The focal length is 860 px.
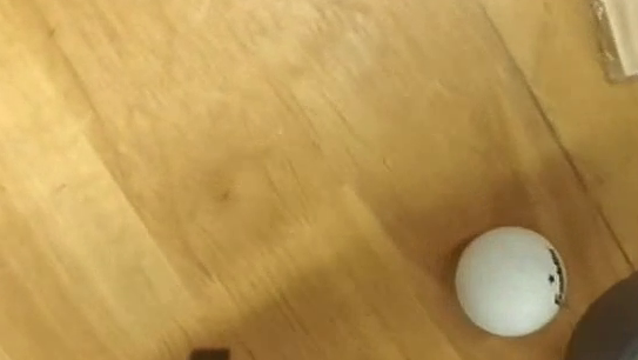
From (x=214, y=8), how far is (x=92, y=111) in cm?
6.0

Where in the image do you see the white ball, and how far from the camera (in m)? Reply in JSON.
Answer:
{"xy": [509, 281], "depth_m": 0.305}

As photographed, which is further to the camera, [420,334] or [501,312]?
[420,334]

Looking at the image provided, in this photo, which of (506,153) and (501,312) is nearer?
(501,312)

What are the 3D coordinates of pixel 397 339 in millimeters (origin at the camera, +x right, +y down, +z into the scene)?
(31, 63, 338)

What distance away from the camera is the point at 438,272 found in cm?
33.6

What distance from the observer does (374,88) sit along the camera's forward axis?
1.085 ft

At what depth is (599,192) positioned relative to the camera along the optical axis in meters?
0.334

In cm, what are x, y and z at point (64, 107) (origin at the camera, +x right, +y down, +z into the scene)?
(-9.7, -2.7, 33.0)

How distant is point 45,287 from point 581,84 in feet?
0.723

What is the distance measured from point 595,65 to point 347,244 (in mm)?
114

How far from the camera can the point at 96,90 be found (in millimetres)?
329

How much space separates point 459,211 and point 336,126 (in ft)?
0.190

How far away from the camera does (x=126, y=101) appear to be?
1.082 ft

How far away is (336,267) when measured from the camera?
33.6cm

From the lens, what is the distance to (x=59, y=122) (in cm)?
33.0

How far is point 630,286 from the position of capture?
0.327 meters
